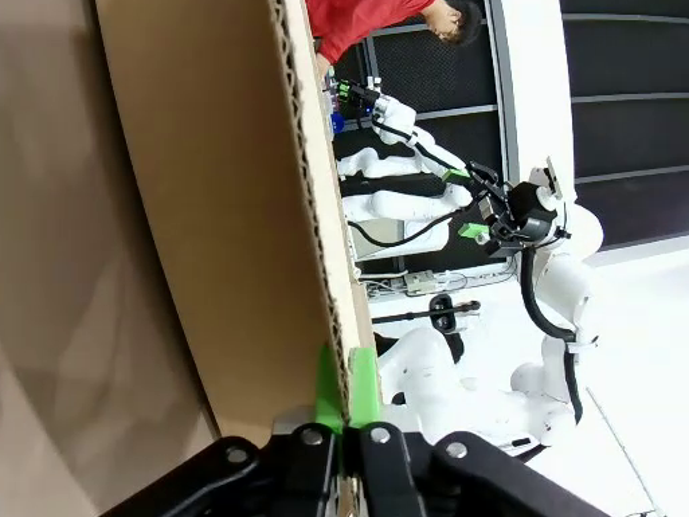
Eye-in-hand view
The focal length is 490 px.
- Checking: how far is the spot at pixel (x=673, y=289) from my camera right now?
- 4.407 m
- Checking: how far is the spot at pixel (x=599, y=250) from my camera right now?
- 5.093 m
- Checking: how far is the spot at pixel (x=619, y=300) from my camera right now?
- 4.518 m
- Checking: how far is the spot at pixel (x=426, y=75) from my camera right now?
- 4.566 m
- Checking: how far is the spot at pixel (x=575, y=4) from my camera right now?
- 4.027 m
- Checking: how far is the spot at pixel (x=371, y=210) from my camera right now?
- 2.081 m
